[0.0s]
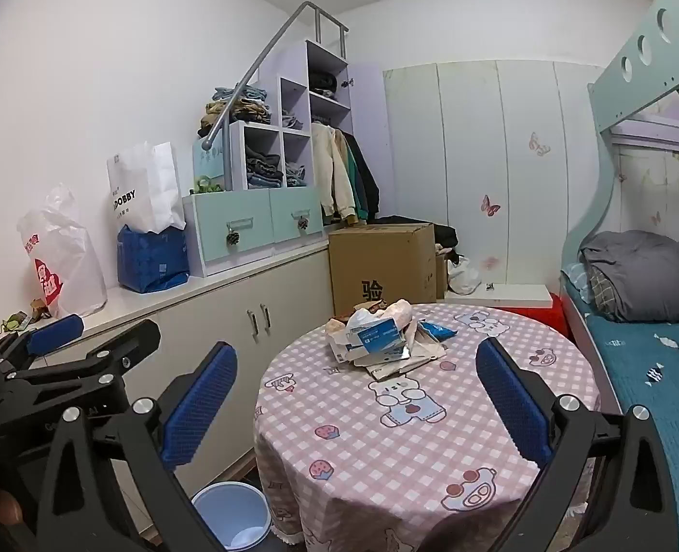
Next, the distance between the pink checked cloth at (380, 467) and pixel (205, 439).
Approx. 85.7 centimeters
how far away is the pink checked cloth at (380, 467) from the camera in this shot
Approx. 27.9 centimeters
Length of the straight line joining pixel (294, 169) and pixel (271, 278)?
Approx. 64.7 centimeters
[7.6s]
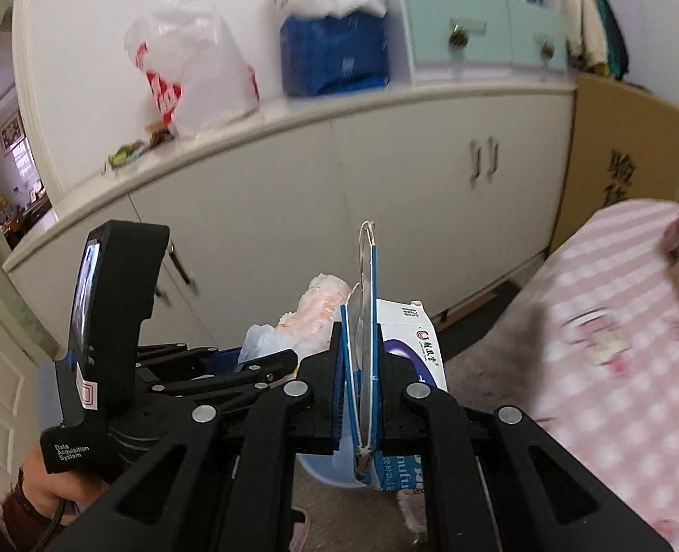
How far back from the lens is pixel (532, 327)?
Approx. 18.1 centimeters
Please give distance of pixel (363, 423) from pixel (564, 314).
Approx. 15.3 centimeters
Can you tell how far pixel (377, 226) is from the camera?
Approx. 65.2 centimeters
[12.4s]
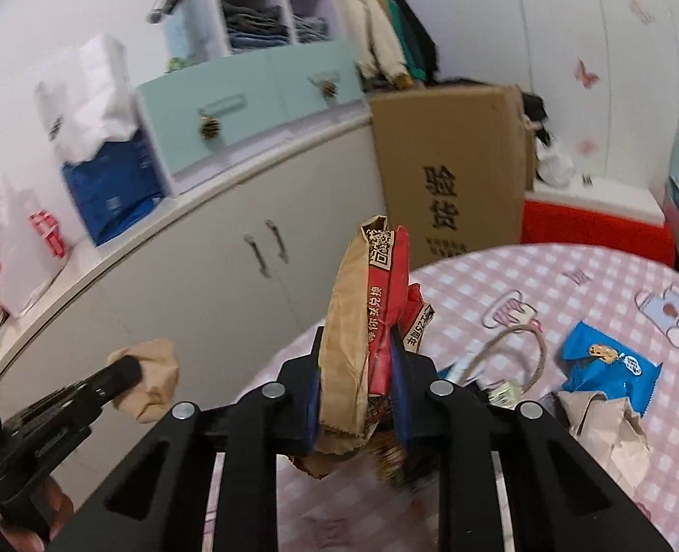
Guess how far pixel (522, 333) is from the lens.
Approx. 20.8 centimeters
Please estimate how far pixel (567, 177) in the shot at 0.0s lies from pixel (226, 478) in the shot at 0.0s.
Approx. 233.0 centimeters
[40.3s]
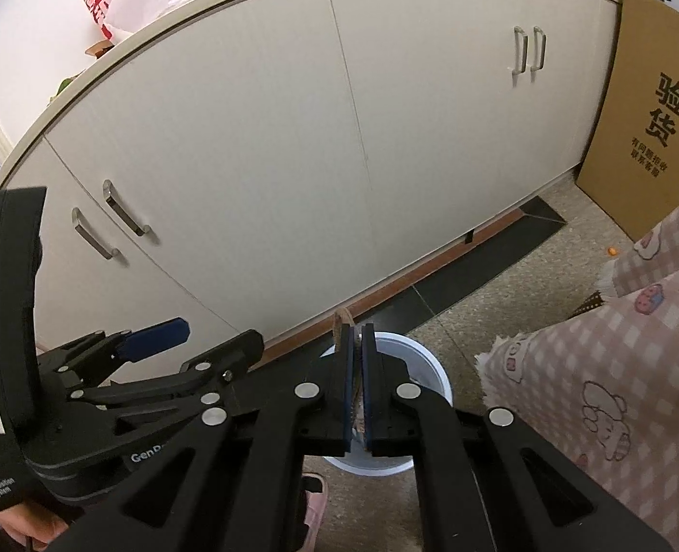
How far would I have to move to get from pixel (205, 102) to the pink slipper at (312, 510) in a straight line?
Approx. 78.1 centimeters
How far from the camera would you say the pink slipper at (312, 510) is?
Approx. 52.3 centimeters
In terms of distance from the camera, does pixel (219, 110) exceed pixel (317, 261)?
No
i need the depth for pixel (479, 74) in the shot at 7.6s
Approx. 61.7 centimeters
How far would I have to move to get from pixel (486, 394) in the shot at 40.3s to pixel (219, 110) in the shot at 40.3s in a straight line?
Approx. 55.7 centimeters
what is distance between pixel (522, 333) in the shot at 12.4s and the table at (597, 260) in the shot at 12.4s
Approx. 14.7 centimeters
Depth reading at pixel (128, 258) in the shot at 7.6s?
Approx. 9.5 centimeters
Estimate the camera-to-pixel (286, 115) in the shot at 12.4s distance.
Approx. 76.7 centimeters
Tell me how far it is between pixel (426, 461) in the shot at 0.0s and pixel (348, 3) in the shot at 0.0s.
Approx. 273.0 centimeters
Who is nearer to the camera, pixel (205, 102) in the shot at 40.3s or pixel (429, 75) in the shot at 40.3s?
Pixel (205, 102) in the shot at 40.3s
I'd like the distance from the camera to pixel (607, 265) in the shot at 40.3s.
Approx. 27.2 centimeters
